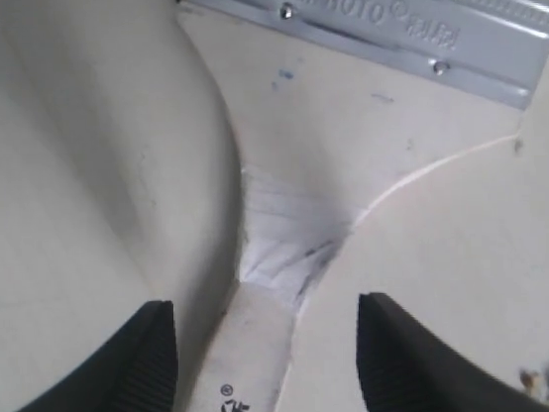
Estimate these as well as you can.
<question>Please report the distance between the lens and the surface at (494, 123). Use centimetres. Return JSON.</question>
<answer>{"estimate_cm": 13.0}</answer>
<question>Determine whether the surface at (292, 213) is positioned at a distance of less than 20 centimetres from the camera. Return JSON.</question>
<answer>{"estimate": true}</answer>
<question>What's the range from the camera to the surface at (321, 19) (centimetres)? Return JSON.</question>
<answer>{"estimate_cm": 12.4}</answer>
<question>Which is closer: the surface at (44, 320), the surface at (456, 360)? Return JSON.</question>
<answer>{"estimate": "surface at (456, 360)"}</answer>
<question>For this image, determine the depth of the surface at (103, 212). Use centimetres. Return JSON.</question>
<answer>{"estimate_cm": 14.0}</answer>
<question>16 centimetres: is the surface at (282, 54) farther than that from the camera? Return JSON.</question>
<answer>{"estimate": false}</answer>
